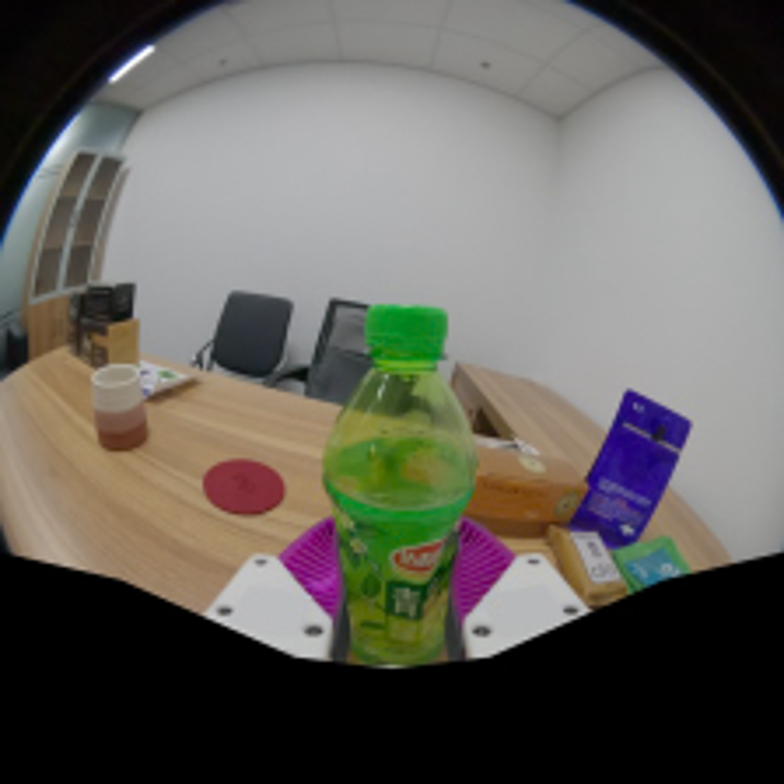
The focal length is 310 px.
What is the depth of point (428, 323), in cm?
9.3
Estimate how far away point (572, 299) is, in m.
1.203
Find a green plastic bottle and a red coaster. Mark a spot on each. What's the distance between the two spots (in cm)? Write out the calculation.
Green plastic bottle: pixel (400, 453), depth ≈ 8.8 cm
Red coaster: pixel (232, 484), depth ≈ 27.0 cm
Gap in the image plane ≈ 18.4 cm
Depth gap = 27.0 − 8.8 = 18.2 cm
Total distance = √(gap in the image plane² + depth gap²) = √(18.4² + 18.2²) = 25.9 cm
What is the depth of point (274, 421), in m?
0.424
